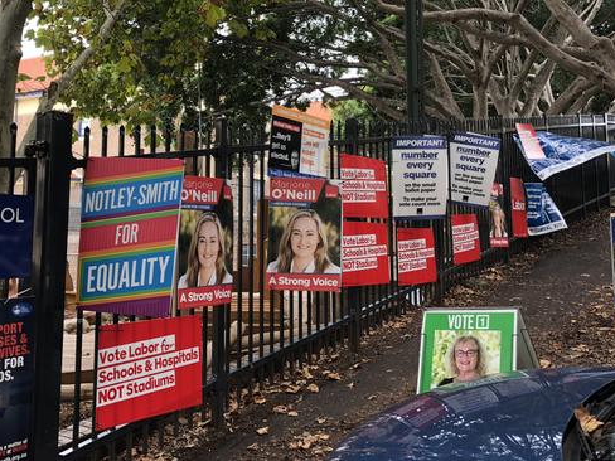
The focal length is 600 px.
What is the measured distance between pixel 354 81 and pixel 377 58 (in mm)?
1249

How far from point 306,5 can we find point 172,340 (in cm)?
1371

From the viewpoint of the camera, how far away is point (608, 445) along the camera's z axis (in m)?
2.15

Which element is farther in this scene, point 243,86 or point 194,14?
point 243,86

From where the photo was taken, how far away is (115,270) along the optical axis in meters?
3.58

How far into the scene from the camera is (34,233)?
326 centimetres

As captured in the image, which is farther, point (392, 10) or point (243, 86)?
point (243, 86)

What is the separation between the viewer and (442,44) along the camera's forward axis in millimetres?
20293

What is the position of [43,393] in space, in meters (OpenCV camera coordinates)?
(-1.48, 0.91, 3.29)

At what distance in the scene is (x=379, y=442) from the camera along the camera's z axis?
2.41 meters

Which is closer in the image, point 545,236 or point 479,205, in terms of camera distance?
point 479,205

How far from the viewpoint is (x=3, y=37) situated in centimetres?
570

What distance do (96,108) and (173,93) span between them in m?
5.38

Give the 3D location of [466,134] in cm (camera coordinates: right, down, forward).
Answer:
(218, -132, 831)

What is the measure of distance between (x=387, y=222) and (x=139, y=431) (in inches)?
168

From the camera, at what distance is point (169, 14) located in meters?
11.4

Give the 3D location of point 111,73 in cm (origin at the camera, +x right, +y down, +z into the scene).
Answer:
(-381, -305, 1150)

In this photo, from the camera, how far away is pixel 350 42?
1924cm

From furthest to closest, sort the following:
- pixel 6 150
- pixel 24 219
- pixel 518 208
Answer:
1. pixel 518 208
2. pixel 6 150
3. pixel 24 219

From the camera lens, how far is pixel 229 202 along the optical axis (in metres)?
4.66

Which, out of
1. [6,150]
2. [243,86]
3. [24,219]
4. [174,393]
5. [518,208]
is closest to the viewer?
[24,219]

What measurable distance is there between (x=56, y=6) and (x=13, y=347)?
8.88 meters

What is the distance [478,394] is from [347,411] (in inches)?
102
